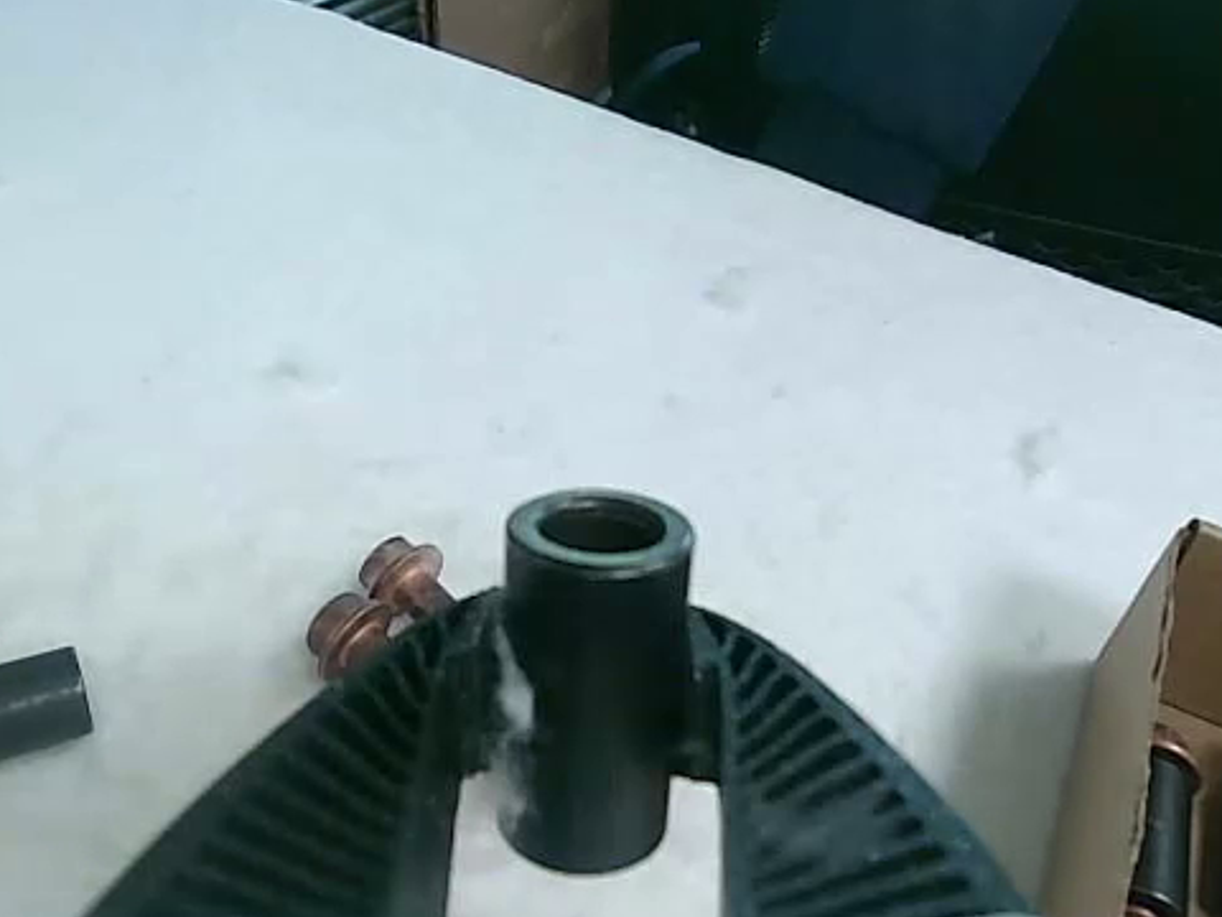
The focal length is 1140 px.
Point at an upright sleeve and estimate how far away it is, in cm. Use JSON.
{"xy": [599, 597], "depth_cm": 11.9}
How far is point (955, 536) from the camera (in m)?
0.316
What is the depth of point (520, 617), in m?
0.123
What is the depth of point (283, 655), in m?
0.249
